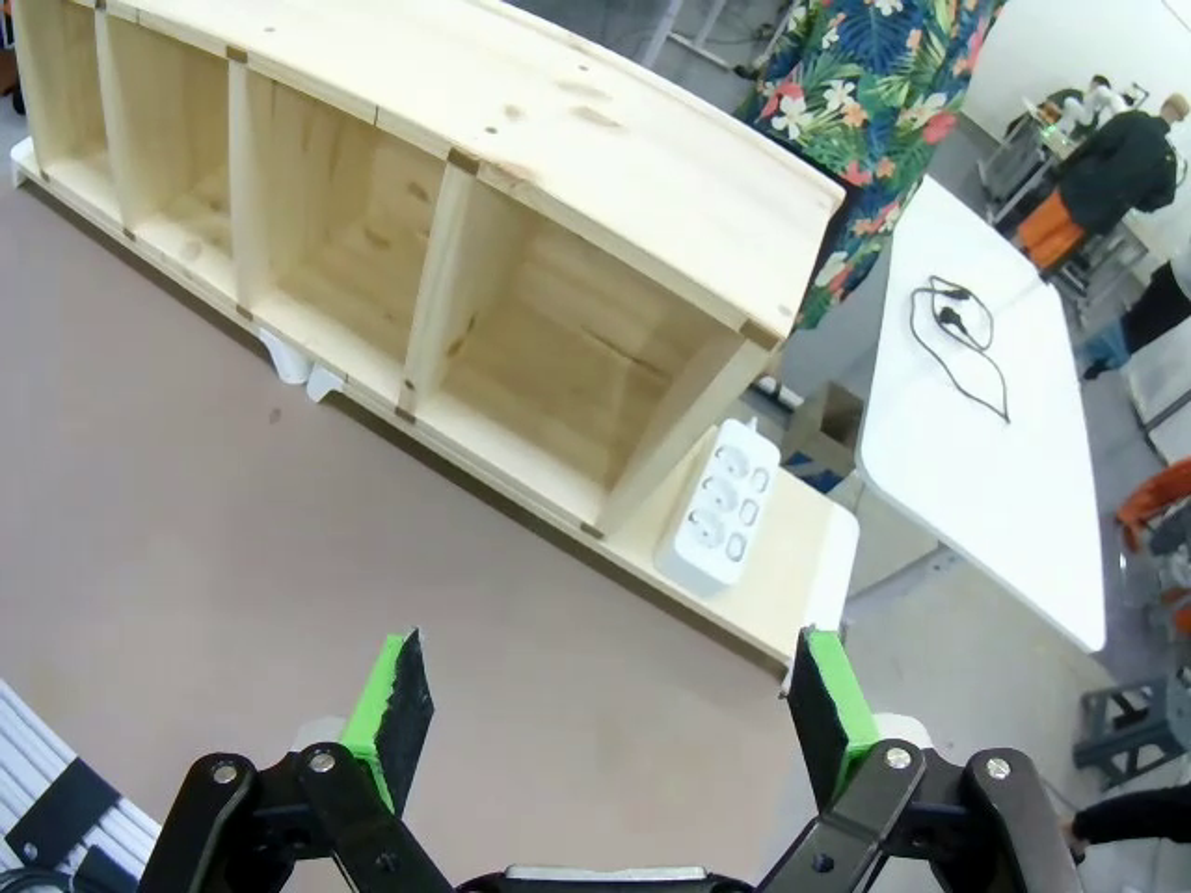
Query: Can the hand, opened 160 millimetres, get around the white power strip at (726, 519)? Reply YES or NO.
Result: YES
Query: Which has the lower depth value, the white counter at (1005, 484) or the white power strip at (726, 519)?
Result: the white power strip
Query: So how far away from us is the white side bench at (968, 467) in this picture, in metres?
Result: 0.97 metres
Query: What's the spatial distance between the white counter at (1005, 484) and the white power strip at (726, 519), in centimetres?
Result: 69 centimetres
